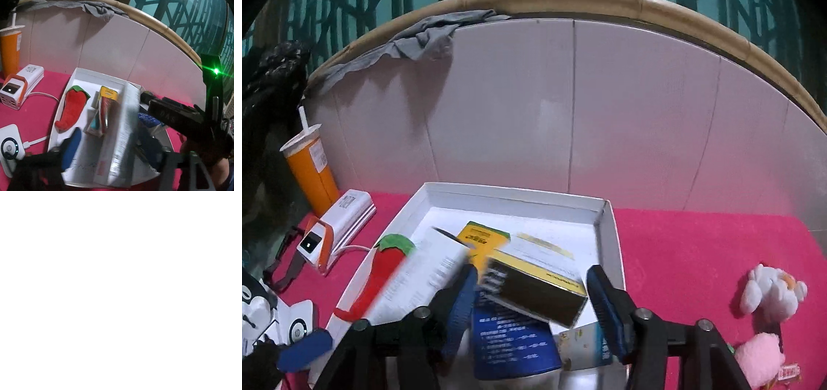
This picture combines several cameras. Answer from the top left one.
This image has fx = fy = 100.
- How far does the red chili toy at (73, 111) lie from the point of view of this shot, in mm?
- Approximately 178 mm.
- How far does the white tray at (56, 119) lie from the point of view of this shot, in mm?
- Approximately 146 mm.
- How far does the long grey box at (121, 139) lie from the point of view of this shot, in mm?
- Approximately 111 mm.
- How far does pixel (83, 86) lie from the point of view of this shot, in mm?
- Approximately 303 mm.
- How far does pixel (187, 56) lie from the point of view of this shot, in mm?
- Approximately 381 mm.
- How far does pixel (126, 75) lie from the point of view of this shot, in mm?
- Approximately 388 mm.
